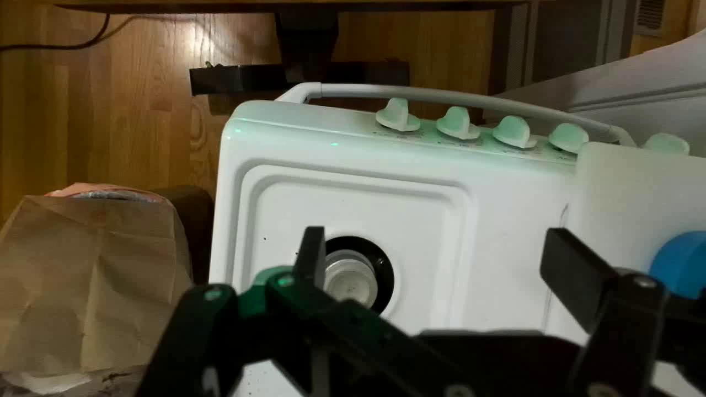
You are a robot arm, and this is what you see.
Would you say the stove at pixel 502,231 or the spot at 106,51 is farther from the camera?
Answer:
the spot at 106,51
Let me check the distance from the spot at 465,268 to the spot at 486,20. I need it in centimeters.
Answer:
114 centimeters
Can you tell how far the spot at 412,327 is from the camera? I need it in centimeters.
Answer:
44 centimeters
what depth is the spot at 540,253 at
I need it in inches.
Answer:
17 inches
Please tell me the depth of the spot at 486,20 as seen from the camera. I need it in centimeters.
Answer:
131 centimeters
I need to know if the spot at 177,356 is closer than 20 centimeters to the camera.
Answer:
yes
